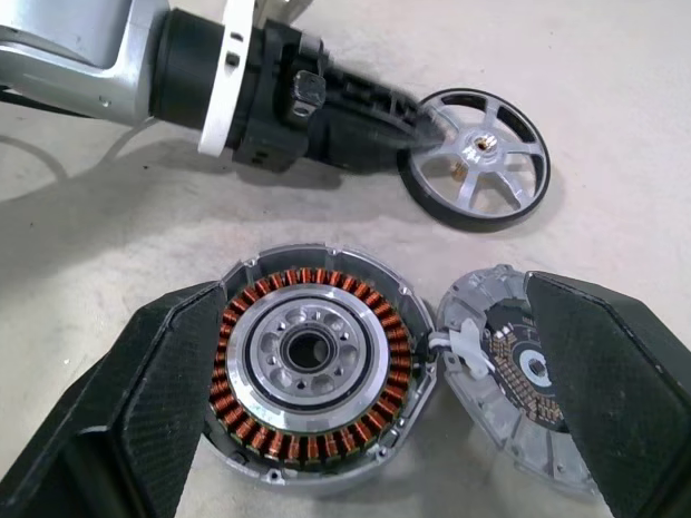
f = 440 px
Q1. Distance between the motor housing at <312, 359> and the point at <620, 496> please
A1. 11.2 centimeters.

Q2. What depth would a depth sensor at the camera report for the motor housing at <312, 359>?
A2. 16.6 centimeters.

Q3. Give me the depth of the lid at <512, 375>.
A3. 16.8 centimeters.

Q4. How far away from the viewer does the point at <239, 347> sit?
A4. 16.5 centimeters.

